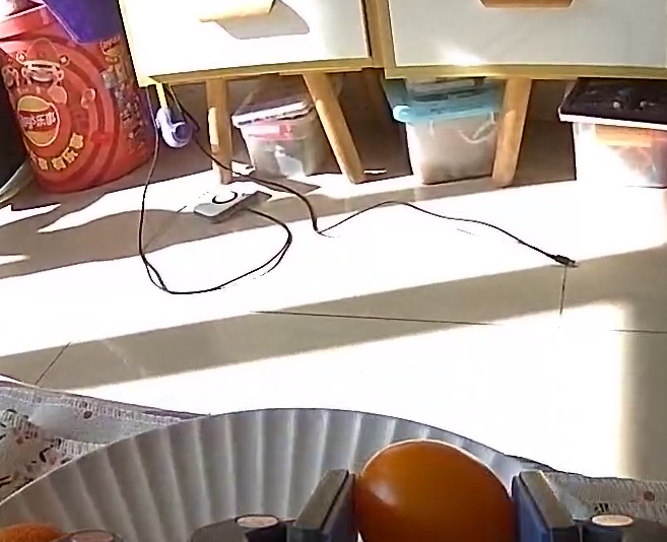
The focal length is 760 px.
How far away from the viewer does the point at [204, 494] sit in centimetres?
~20.5 centimetres
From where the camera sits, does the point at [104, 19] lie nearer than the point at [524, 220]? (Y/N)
N
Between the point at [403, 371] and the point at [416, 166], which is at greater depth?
the point at [416, 166]
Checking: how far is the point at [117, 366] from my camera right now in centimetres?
~85.5 centimetres
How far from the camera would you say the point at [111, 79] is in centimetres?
~122.1 centimetres
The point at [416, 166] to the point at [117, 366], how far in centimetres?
~50.6 centimetres
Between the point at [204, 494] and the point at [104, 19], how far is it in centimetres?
~110.5 centimetres
